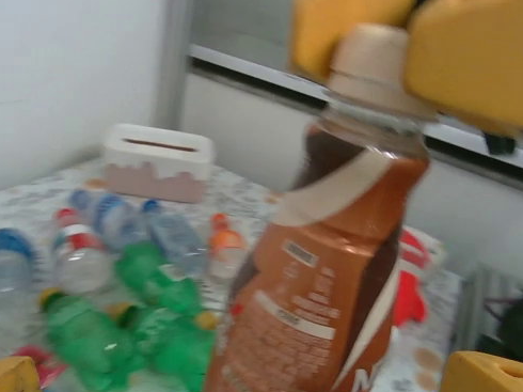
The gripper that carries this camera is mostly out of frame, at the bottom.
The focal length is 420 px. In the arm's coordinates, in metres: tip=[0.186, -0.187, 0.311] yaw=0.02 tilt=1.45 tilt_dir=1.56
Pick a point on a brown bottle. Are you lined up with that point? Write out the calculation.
Brown bottle: at (321, 304)
Where the gripper would land, going straight down: below the image
Gap right in the image ~ 0.024 m
Gap up in the image ~ 0.027 m
Image right, in the arm's axes = (cos(yaw), sin(yaw)) = (cos(0.02), sin(0.02)) = (1.000, 0.020)
Image up, in the arm's axes = (-sin(yaw), cos(yaw)) = (-0.020, 1.000)
Move = gap right * image right + gap up * image up = 0.024 * (1.000, 0.020) + 0.027 * (-0.020, 1.000) = (0.023, 0.027) m
Goal = tip + move = (0.186, -0.187) + (0.023, 0.027) = (0.209, -0.160) m
Length of the move = sqrt(0.023**2 + 0.027**2) = 0.035 m
Lined up (within 0.02 m)? 0.035 >= 0.02, so no
